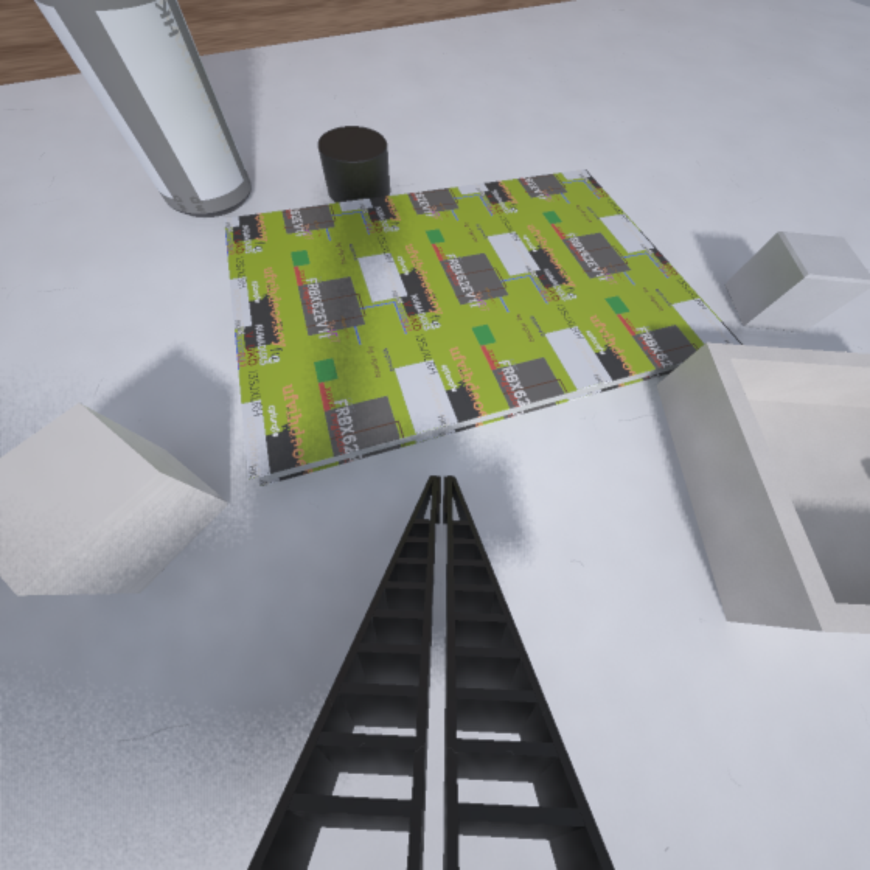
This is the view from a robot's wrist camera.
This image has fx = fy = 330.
You're trying to reach the can at pixel (156,97). Move left or right?
Answer:
left
need to line the fingers up with the block at pixel (796,281), which way, left or right?
Answer:
right
Quick one: fingertip distance to the cylinder at pixel (354,163)?
Answer:
19.8 cm
Would moving the gripper 5.9 cm in its pointing direction leave it still before the can at pixel (156,97)?
Answer:
yep
the book at pixel (443,316) or the tray at pixel (749,488) closer to fingers
Answer:
the book
